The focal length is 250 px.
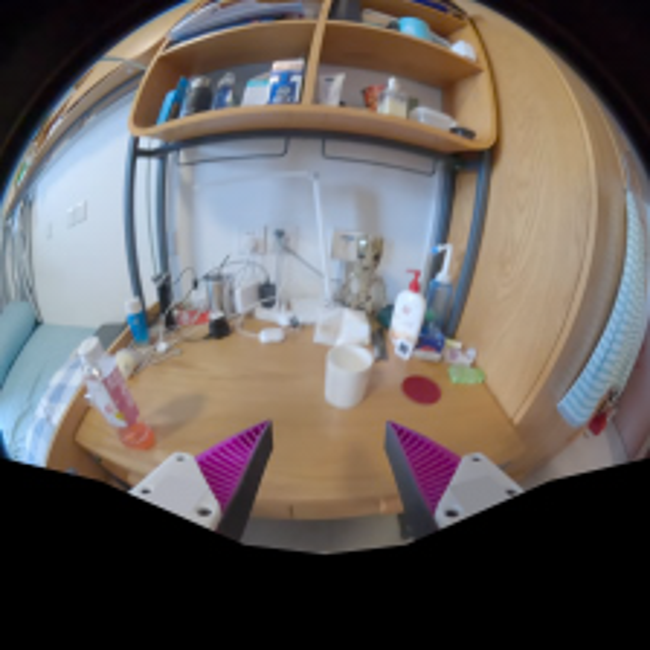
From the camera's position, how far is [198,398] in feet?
1.361

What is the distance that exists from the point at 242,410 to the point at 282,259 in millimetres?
460

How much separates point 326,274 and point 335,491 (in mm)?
536

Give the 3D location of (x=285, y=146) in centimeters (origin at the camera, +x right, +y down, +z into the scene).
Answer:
(-9.1, -40.4, 46.9)

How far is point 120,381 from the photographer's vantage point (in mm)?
250

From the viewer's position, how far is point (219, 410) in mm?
398

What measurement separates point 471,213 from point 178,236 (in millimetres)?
839

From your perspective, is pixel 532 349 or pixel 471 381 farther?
pixel 471 381

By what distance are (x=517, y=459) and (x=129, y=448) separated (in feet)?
2.266

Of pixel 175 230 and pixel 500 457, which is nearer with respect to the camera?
pixel 500 457

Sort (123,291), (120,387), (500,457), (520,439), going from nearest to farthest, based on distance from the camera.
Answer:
(120,387)
(500,457)
(520,439)
(123,291)

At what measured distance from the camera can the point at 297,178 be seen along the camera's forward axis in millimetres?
611

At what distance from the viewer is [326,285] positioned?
0.702 metres

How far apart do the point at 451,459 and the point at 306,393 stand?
381mm

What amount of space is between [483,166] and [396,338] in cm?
48.5

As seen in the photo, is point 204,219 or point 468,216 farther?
point 204,219

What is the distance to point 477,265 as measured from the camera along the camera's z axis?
0.534 meters

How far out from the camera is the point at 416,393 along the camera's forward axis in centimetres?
47.5

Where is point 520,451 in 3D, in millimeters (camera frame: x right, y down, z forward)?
(368, 240, 317)

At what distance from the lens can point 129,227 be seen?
1.416 ft

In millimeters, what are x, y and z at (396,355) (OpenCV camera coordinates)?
(168, 75, 588)

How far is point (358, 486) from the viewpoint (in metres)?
0.299

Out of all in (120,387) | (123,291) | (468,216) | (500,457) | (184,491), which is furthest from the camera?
(123,291)
